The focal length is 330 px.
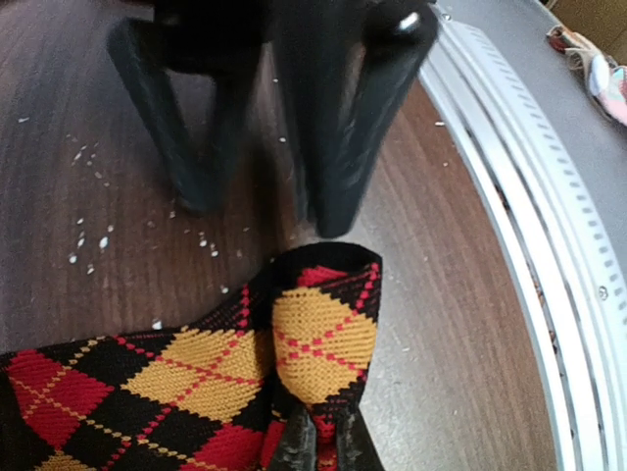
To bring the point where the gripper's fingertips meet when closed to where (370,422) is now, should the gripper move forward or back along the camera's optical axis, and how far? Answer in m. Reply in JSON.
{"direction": "forward", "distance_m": 0.018}

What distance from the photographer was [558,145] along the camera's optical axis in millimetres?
220

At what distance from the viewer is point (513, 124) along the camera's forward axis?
0.690 ft

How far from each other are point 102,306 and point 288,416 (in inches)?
3.06

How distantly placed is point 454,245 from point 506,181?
7.1 centimetres

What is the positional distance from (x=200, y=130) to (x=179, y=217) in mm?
47

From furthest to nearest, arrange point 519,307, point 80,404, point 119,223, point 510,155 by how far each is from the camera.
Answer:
point 510,155 → point 519,307 → point 119,223 → point 80,404

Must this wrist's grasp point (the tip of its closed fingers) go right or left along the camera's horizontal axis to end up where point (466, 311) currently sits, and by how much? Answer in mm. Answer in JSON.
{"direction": "right", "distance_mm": 65}

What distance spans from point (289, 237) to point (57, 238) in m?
0.099

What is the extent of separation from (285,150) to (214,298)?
75 mm

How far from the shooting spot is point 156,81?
3.44 inches

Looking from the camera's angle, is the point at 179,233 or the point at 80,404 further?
the point at 179,233

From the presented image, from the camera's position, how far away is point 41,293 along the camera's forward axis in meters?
0.096

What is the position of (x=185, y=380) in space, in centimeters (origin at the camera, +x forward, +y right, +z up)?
(9.6, -4.5, -4.4)

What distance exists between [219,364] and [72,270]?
0.071 metres

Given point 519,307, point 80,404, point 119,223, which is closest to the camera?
point 80,404

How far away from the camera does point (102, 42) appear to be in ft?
0.499

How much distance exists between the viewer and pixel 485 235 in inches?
6.30

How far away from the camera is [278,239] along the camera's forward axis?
0.428 ft

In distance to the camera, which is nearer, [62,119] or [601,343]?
[62,119]

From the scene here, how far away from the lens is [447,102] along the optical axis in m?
0.199

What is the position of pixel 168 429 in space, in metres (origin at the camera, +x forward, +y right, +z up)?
(0.088, -0.050, -0.060)

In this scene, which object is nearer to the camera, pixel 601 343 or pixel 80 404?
pixel 80 404

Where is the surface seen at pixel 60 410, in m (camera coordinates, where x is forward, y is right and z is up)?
(0.080, -0.092, -0.058)

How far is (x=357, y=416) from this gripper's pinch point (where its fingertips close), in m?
0.016

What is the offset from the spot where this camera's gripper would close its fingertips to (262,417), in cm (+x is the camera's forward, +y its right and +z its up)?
(0.3, -2.1, -0.3)

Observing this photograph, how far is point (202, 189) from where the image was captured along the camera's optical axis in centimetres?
10.6
